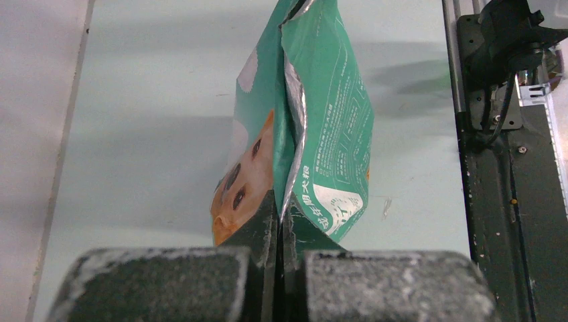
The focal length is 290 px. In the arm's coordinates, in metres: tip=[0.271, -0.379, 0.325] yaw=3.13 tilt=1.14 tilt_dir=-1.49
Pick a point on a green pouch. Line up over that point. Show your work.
Green pouch: pixel (302, 122)
Spot straight below the gripper: (320, 222)
Error right in the picture ~ 0.017 m (as if seen from straight overhead; perspective puts the point's pixel left of the landing spot)
Error up in the picture ~ 0.024 m
Picture right, in the arm's axes = (cos(yaw), sin(yaw)) = (cos(3.13), sin(3.13)) = (-1.000, 0.012)
Picture up, in the arm's axes = (-sin(yaw), cos(yaw)) = (-0.012, -1.000)
Move = error right * picture right + error up * picture up = 0.017 * (-1.000, 0.012) + 0.024 * (-0.012, -1.000) = (-0.017, -0.024) m
Goal = tip + move = (0.271, -0.379) + (-0.017, -0.024) = (0.254, -0.403) m
Distance to move = sqrt((-0.017)**2 + (-0.024)**2) = 0.029 m
Lined up before moving (within 0.02 m)? 0.029 >= 0.02, so no
